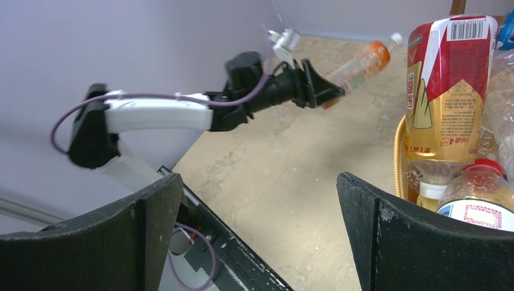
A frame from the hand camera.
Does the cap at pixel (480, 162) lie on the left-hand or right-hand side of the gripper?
The side of the gripper that the cap at pixel (480, 162) is on is the right.
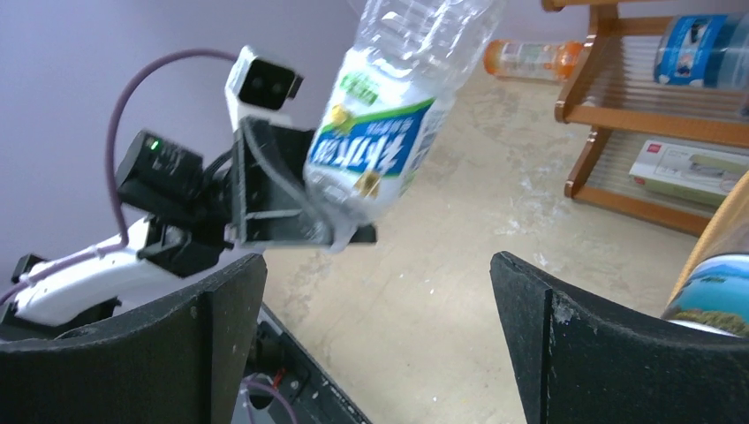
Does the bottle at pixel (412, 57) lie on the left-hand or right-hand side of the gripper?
The side of the gripper that the bottle at pixel (412, 57) is on is the right.
